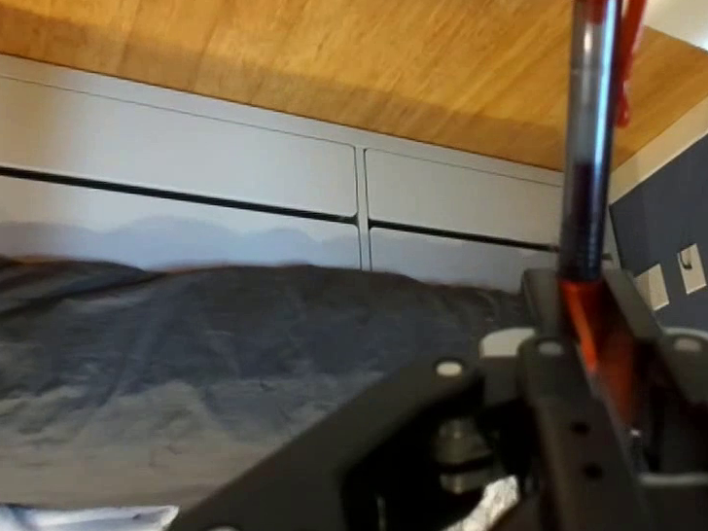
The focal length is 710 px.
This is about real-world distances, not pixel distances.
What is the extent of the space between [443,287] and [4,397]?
0.86 metres

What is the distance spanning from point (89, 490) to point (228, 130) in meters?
0.79

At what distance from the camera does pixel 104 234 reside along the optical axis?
140.3cm

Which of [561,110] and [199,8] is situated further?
[561,110]

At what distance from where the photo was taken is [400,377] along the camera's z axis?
0.390ft

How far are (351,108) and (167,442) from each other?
941 millimetres

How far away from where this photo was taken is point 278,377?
133.6cm

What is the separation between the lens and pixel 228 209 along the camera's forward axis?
1.54 meters

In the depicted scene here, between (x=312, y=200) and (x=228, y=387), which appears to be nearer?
(x=228, y=387)

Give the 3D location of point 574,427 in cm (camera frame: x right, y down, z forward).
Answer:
(3.0, 2.2, 9.5)

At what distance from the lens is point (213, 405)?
1.29m

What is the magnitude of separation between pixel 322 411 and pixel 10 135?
2.558 feet

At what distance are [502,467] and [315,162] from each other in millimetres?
1618

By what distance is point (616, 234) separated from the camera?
1960mm

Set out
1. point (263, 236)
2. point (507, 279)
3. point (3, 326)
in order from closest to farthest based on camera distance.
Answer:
point (3, 326), point (263, 236), point (507, 279)

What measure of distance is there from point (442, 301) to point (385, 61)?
585mm

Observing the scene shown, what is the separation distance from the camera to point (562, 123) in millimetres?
1908

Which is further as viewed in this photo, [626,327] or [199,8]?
[199,8]

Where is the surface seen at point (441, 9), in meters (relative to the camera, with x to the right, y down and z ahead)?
(0.189, -0.559, 1.523)

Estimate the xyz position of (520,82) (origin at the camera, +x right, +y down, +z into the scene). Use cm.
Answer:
(42.3, -46.7, 176.0)

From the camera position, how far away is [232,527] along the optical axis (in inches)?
3.54

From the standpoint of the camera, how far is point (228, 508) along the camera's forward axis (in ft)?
0.30

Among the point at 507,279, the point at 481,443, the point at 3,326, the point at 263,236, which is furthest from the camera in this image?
the point at 507,279
